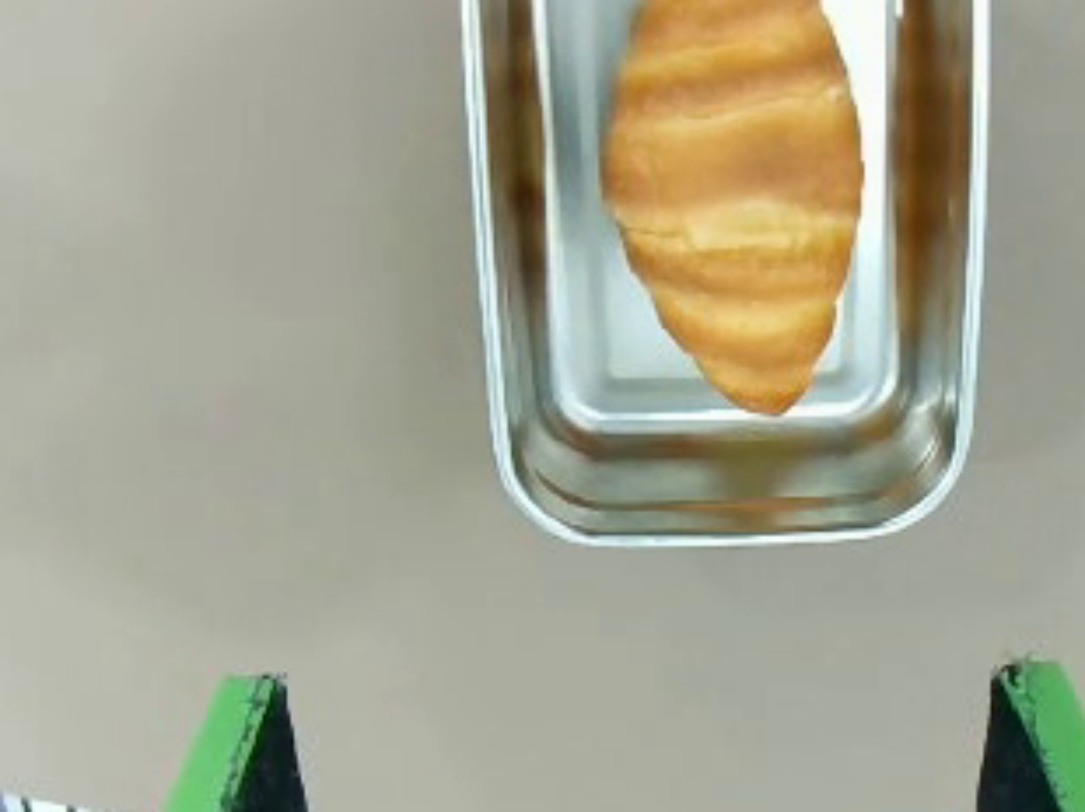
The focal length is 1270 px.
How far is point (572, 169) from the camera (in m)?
0.36
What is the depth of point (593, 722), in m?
0.43
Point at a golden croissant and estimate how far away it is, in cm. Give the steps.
Position in the image: (733, 145)
Opposite edges: (614, 120), (858, 165)
Apparent span = √((858 − 614)² + (165 − 120)²) = 248 px
Physical span ≈ 6.4 cm
Distance = focal length × physical span / apparent span = 1270 × 6.4 / 248 = 32.8 cm
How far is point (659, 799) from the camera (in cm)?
44.2
